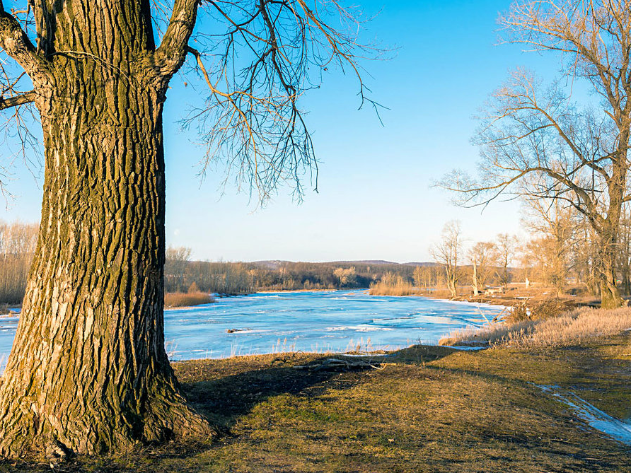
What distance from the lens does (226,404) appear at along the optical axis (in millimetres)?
4409

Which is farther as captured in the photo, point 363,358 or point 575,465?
point 363,358

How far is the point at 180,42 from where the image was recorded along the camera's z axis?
3771 mm

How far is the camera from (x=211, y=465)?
302 cm

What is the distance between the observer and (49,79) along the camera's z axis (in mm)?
3538

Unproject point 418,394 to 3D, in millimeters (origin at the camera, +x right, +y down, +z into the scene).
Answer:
(1039, 1591, 4802)

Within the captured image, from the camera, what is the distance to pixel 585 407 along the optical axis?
5206mm

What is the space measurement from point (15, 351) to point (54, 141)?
1.53 metres

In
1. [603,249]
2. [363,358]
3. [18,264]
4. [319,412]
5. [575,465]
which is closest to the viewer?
[575,465]

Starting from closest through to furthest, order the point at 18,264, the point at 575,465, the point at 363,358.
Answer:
the point at 575,465 < the point at 363,358 < the point at 18,264

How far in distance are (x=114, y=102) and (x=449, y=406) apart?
3857 mm

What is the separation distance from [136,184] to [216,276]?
6825cm

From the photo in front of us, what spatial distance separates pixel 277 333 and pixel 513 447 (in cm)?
1619

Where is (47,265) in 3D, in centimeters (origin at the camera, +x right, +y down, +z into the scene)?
(-190, 21, 345)

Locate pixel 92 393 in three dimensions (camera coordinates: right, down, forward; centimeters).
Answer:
(-153, 108, 333)

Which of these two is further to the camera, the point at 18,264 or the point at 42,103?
the point at 18,264

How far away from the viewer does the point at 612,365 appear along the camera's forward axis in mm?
8128

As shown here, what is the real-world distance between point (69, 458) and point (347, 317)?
2617 cm

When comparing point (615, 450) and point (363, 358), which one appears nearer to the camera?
point (615, 450)

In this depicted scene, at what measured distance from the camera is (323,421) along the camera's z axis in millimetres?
3905

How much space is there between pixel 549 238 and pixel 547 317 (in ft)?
63.4

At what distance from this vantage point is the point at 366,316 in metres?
29.3

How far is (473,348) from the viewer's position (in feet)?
34.2
